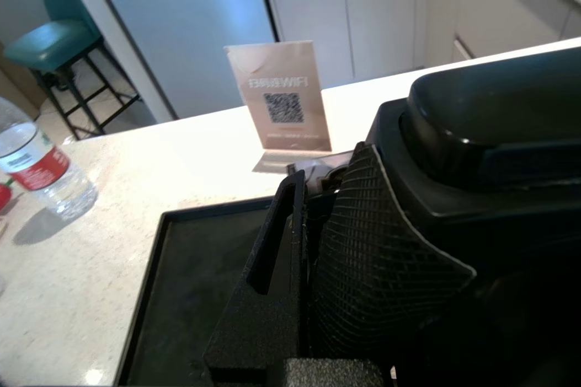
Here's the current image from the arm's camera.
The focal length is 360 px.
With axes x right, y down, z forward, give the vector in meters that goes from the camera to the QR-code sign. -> [-0.030, -0.118, 0.433]
